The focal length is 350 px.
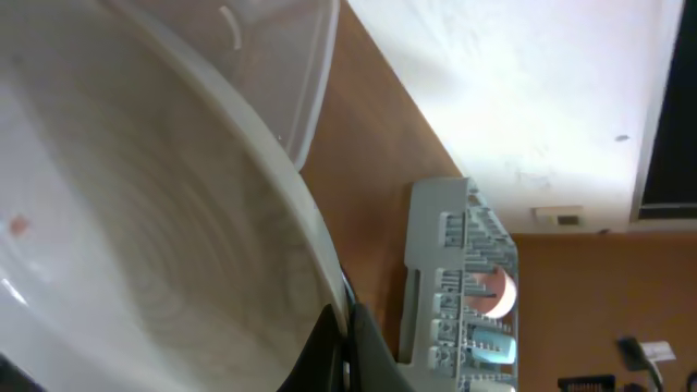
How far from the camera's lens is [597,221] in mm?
1046

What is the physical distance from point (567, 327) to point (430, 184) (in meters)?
0.77

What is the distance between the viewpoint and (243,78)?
1.036 ft

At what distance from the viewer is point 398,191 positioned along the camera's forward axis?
604 mm

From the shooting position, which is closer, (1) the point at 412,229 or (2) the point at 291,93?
(2) the point at 291,93

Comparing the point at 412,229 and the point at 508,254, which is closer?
the point at 412,229

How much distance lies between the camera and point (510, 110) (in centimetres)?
66.5

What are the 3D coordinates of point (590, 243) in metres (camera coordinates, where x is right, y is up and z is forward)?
(0.760, -0.146, 1.103)

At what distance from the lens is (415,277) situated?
596mm

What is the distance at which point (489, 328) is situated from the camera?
807 millimetres

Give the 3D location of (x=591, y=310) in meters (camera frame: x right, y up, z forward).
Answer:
(0.714, -0.335, 1.030)

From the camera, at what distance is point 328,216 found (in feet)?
1.44

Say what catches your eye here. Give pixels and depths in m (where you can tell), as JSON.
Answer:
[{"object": "rack", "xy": [447, 250], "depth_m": 0.578}, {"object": "plate", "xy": [132, 218]}, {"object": "light-blue cup", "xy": [491, 348], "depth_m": 0.794}]

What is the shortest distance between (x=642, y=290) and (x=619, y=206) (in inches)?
10.36

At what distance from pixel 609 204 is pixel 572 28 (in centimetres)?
64.1

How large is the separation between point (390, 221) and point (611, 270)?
0.88 meters

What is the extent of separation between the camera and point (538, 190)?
935 millimetres

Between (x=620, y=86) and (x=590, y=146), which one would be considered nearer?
(x=620, y=86)
